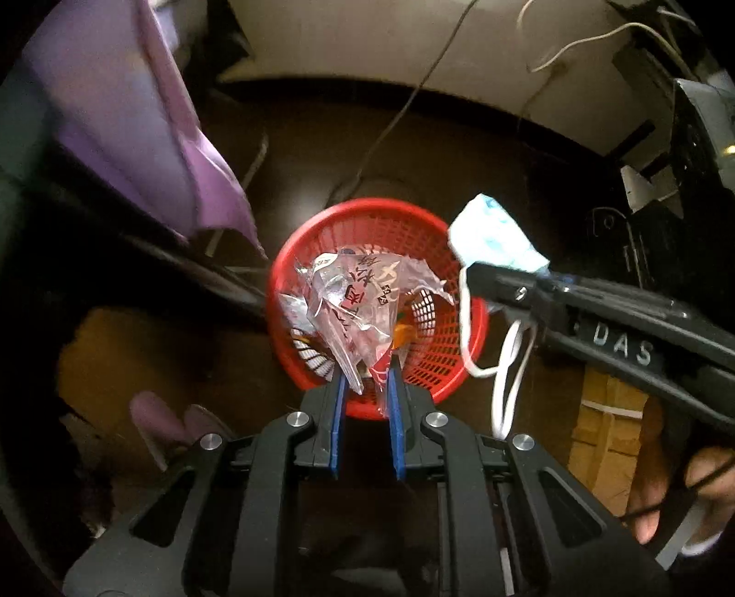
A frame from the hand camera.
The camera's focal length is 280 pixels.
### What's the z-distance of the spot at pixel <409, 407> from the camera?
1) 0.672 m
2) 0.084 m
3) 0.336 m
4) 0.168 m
2) 0.084 m

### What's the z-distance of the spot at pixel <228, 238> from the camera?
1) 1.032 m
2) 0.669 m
2) 0.669 m

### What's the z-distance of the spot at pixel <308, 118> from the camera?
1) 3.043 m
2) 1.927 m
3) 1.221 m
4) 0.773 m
4) 0.773 m

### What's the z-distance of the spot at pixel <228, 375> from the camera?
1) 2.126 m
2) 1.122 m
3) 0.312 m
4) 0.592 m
4) 0.592 m

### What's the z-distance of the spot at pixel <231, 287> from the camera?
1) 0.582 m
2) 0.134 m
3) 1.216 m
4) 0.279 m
4) 0.279 m

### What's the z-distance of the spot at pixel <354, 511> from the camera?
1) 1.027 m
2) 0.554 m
2) 0.554 m

